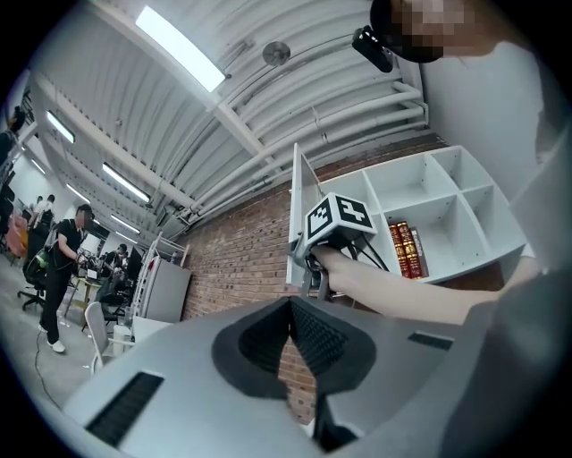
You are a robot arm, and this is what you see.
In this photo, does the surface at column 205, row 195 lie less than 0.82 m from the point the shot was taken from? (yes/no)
No.

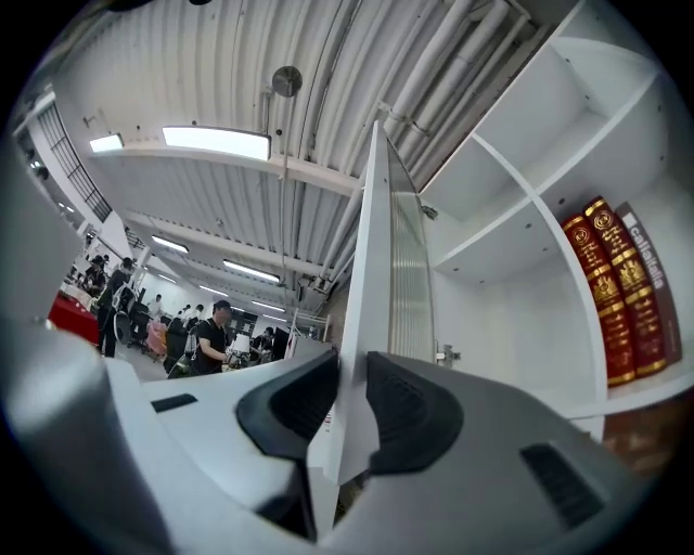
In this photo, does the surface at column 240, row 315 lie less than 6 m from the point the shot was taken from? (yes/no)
Yes.

